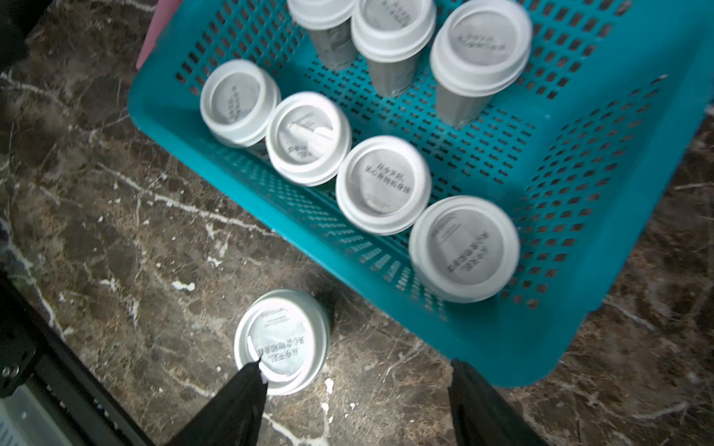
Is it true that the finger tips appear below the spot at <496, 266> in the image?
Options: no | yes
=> yes
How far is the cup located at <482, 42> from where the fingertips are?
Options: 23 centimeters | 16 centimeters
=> 23 centimeters
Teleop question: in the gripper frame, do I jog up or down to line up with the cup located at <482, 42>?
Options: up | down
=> up
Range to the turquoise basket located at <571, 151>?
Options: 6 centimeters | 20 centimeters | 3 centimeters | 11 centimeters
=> 20 centimeters
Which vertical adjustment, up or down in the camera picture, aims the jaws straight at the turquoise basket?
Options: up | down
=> up
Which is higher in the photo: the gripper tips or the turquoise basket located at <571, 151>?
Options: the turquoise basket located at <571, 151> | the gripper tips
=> the turquoise basket located at <571, 151>
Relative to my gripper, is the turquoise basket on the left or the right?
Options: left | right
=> right
